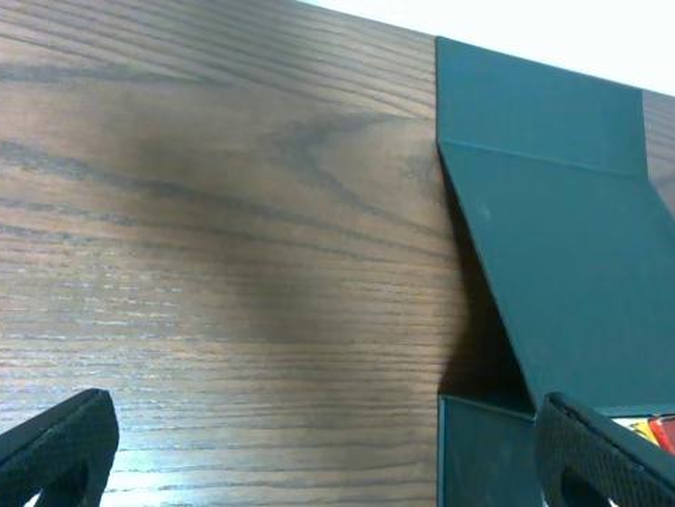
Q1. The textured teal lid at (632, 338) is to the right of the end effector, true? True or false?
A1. True.

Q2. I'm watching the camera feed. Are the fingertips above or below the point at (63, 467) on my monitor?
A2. Above.

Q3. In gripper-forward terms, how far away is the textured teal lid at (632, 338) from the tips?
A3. Around 0.135 m.

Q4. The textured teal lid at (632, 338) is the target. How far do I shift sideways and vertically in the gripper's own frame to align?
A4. Right 0.174 m / down 0.081 m.

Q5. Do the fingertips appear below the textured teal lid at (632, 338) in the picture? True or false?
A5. True.

